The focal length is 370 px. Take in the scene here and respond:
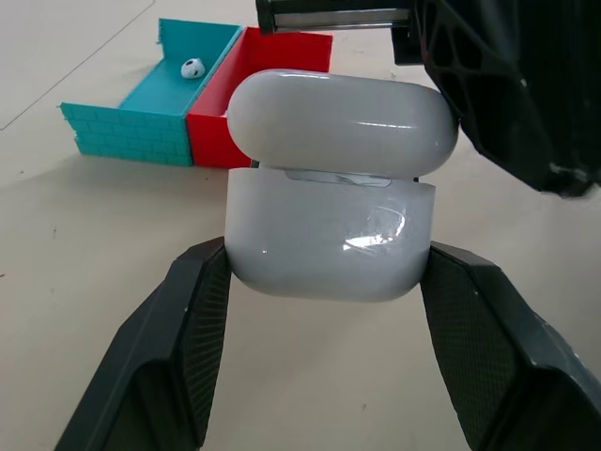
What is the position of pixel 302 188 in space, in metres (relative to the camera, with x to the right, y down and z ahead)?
(0.001, -0.009, 0.085)

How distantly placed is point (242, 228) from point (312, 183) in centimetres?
1.9

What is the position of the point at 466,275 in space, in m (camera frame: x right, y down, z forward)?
(0.033, 0.009, 0.073)

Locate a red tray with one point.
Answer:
(211, 138)

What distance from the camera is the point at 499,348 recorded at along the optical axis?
61 mm

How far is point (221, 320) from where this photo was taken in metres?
0.083

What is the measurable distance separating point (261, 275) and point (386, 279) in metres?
0.029

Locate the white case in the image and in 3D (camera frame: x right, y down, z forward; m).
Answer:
(331, 220), at (0.007, -0.002, 0.084)

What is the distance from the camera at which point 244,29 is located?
0.341m

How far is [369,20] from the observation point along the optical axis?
4.23 inches

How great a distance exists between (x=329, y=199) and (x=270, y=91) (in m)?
0.027

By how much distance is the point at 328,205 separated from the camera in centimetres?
8.5

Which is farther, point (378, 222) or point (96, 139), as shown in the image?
point (96, 139)

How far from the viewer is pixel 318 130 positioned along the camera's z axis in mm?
80

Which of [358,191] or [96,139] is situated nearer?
[358,191]

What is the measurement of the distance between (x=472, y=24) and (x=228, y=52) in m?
0.286

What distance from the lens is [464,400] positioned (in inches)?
2.80

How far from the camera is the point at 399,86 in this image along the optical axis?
8.2 cm

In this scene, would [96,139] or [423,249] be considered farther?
[96,139]
